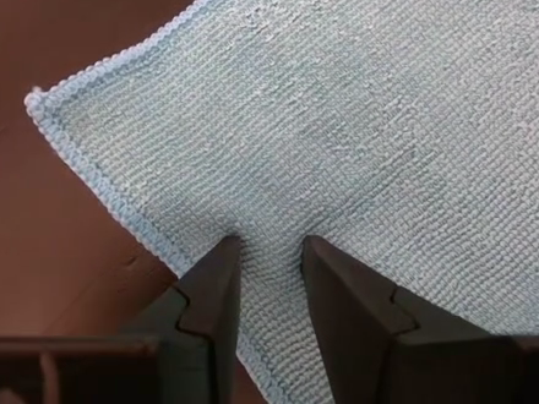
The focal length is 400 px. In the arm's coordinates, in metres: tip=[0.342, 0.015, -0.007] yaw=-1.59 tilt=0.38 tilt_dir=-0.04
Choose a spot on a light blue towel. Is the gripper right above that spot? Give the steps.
Light blue towel: at (373, 105)
Going straight down, the gripper lands at: (274, 255)
Error right in the image ≈ 0.029 m
Error up in the image ≈ 0.043 m
Image right, in the arm's axes = (cos(yaw), sin(yaw)) = (cos(-1.59), sin(-1.59)) = (-0.019, -1.000)
Image up, in the arm's axes = (-sin(yaw), cos(yaw)) = (1.000, -0.019)
Move = error right × image right + error up × image up = 0.029 × (-0.019, -1.000) + 0.043 × (1.000, -0.019) = (0.042, -0.030) m
Target = tip + move = (0.342, 0.015) + (0.042, -0.030) = (0.384, -0.015) m
Distance to move = √(0.042² + (-0.030)²) = 0.052 m
Lined up (within 0.02 m)? 0.052 ≥ 0.02, so no
